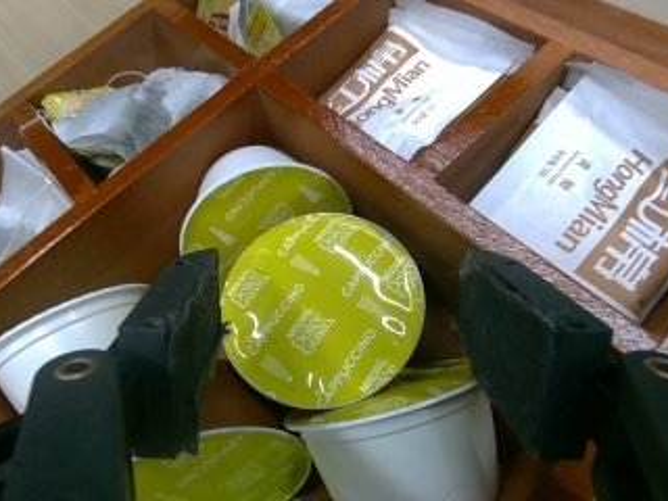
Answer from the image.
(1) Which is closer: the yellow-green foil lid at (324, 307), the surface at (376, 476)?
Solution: surface at (376, 476)
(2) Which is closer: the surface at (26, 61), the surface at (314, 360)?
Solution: surface at (314, 360)
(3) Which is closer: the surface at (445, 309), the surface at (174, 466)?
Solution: surface at (174, 466)
